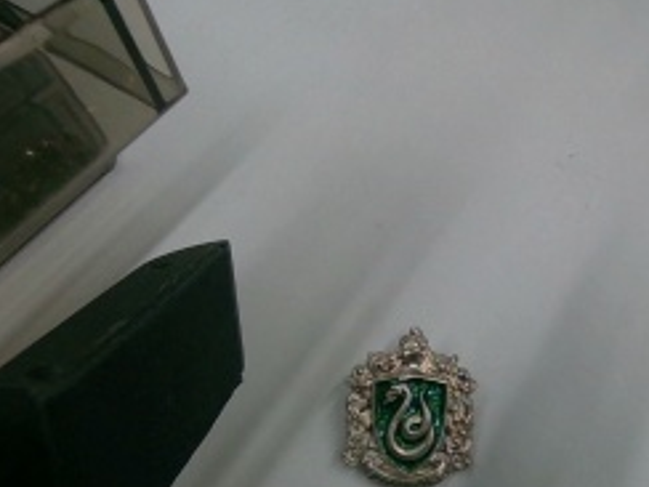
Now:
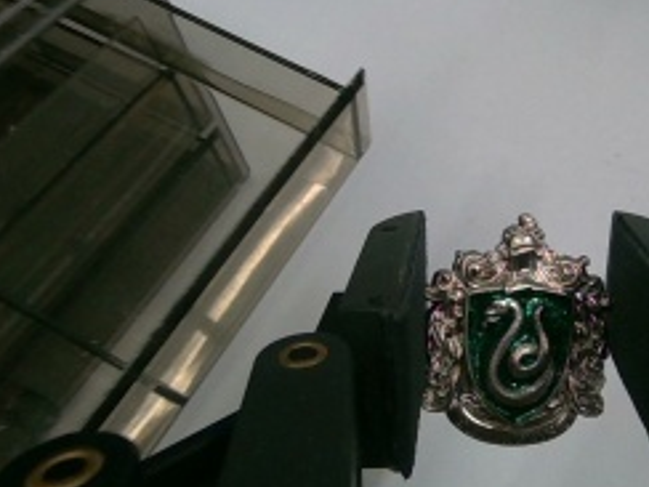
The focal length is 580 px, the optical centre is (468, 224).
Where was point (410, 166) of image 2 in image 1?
[315, 159]
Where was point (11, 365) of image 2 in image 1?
out of view
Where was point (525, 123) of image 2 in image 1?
[461, 116]
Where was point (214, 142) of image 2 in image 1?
[50, 110]
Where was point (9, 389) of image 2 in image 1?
out of view
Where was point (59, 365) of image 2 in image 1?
out of view
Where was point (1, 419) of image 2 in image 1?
out of view
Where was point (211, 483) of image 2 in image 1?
on the gripper
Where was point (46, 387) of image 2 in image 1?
out of view
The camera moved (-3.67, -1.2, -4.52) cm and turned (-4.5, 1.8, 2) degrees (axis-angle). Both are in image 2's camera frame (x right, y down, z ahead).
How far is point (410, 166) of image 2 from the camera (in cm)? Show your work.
Match in image 1: (315, 159)
Lens distortion: small
With the camera's turn undone = (315, 159) rotated by (4.5, -1.8, -2) degrees = (290, 117)
Shift in x = 290 - 410 = -120 px
Pixels from centre = 290 - 468 = -178 px
Depth = (focal length · move right - pixels from centre · move ahead) / shift = (580 · (-3.67) - (-178) · (-4.52)) / (-120) = (-2128.6 - 804.56) / (-120) = -2933.16 / (-120) = 24.4 cm
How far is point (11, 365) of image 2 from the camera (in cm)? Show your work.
Match in image 1: out of view, so can't triangulate
Depth ≈ 16.4 cm
